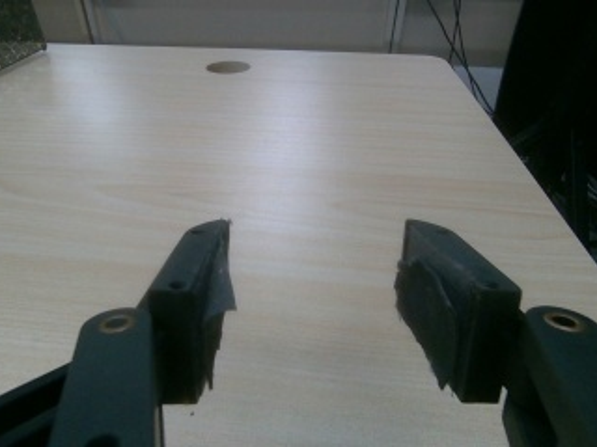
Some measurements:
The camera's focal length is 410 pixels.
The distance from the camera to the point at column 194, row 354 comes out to 0.070 meters.
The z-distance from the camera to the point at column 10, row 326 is 0.163 meters.
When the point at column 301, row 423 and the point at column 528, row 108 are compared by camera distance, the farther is the point at column 528, row 108.
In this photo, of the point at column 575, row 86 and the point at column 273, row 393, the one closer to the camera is the point at column 273, row 393.
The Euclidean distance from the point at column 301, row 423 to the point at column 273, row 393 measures 0.015 meters.
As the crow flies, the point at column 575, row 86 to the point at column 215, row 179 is 1.220 meters.
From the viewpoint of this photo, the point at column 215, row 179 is 0.261 meters away.
